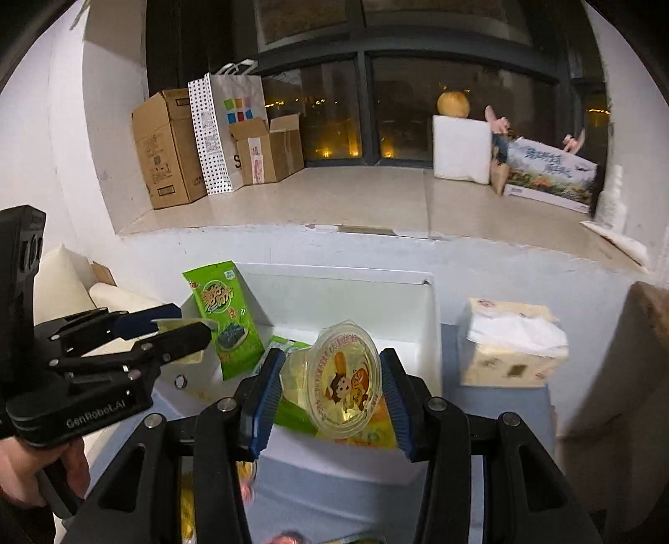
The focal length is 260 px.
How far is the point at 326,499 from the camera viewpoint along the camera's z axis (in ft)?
0.630

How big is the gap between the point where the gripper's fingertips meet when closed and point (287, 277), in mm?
219

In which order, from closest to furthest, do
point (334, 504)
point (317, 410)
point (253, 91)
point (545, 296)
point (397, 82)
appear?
point (317, 410) → point (334, 504) → point (545, 296) → point (397, 82) → point (253, 91)

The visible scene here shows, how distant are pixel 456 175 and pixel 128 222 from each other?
1042mm

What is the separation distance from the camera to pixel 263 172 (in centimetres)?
70.1

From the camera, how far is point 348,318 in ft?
1.137

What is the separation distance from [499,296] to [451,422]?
1.241ft

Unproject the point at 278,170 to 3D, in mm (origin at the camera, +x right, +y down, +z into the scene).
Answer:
(-155, -357, 705)

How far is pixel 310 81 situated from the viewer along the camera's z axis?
0.688 m

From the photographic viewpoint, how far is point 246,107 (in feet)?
2.217

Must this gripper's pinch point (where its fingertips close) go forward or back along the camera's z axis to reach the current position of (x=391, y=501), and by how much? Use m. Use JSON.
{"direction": "forward", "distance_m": 0.054}

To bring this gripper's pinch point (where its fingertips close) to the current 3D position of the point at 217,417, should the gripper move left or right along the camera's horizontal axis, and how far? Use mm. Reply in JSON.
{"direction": "left", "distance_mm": 36}

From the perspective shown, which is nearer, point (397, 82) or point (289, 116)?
point (397, 82)

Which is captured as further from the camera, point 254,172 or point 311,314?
point 254,172

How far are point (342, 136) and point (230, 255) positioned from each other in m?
0.607

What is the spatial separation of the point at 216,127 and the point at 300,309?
0.615 metres

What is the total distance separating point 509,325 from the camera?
0.738 ft

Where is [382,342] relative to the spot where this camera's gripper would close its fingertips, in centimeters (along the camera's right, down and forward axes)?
(7.3, 3.8, 22.4)

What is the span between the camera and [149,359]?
106 millimetres

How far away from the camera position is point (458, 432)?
0.059 metres

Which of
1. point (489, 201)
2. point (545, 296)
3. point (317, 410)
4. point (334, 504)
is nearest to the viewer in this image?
point (317, 410)

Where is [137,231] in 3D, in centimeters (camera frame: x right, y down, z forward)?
(-56.4, -17.1, 58.6)

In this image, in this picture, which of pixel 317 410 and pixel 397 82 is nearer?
pixel 317 410

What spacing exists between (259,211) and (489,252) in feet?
1.412

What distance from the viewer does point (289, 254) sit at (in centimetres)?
44.5

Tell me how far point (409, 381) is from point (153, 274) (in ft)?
2.627

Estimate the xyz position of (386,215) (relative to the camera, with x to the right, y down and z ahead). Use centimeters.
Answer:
(9.5, -12.4, 41.1)
